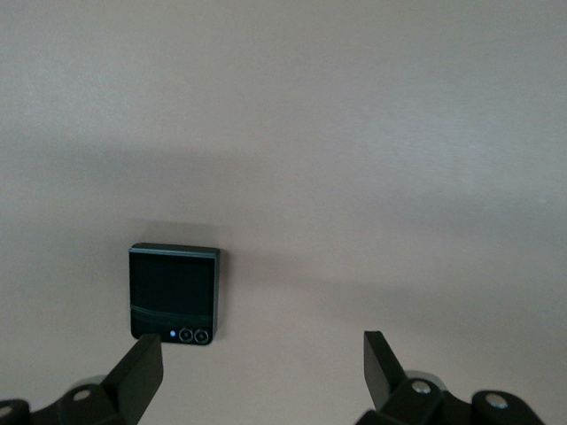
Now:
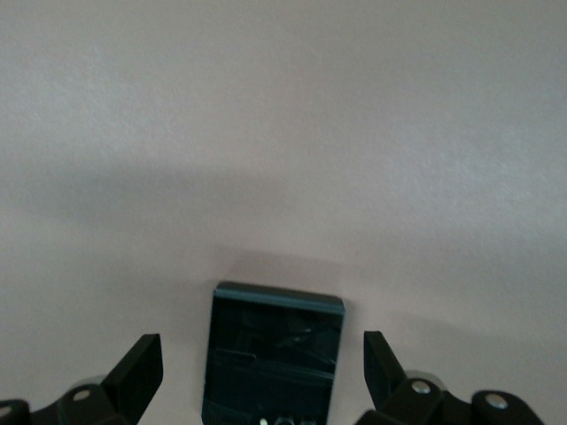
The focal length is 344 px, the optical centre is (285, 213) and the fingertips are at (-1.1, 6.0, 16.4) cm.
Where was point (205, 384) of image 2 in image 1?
[130, 315]
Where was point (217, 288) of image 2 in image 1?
[132, 247]
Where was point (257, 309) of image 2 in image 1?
[159, 259]
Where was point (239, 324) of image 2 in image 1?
[148, 270]
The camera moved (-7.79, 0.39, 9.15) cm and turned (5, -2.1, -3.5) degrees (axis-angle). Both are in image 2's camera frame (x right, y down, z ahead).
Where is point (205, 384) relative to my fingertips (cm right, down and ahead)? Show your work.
In image 1: (130, 315)
Lens distortion: small
With the camera's turn undone = (130, 315) rotated by (-5, 2.1, 3.5) degrees = (134, 337)
Shift in x = 134 - 205 = -71 px
Pixels from centre = 134 - 285 = -151 px
Depth = (focal length * move right - pixels from centre * move ahead) / shift = (344 * (-7.79) - (-151) * 9.15) / (-71) = (-2679.76 - (-1381.65)) / (-71) = -1298.11 / (-71) = 18.3 cm
Right of the camera = (x - centre x) * depth / focal length = (205 - 285) * 18.3 / 344 = -4.3 cm
Down from the camera = (y - centre y) * depth / focal length = (384 - 213) * 18.3 / 344 = 9.1 cm
From the fingertips = (right, down, depth) - fingertips = (-4.3, 9.1, 18.3) - (-1.1, 6.0, 16.4) = (-3.2, 3.1, 1.9) cm
Between the fingers? no
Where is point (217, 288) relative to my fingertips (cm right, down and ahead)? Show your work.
In image 1: (132, 247)
Lens distortion: small
With the camera's turn undone = (132, 247) rotated by (-5, 2.1, 3.5) degrees = (143, 268)
Shift in x = 143 - 217 = -74 px
Pixels from centre = 143 - 285 = -142 px
Depth = (focal length * move right - pixels from centre * move ahead) / shift = (344 * (-7.79) - (-142) * 9.15) / (-74) = (-2679.76 - (-1299.3)) / (-74) = -1380.46 / (-74) = 18.7 cm
Right of the camera = (x - centre x) * depth / focal length = (217 - 285) * 18.7 / 344 = -3.7 cm
Down from the camera = (y - centre y) * depth / focal length = (288 - 213) * 18.7 / 344 = 4.1 cm
From the fingertips = (right, down, depth) - fingertips = (-3.7, 4.1, 18.7) - (-1.1, 6.0, 16.4) = (-2.6, -1.9, 2.3) cm
Between the fingers? no
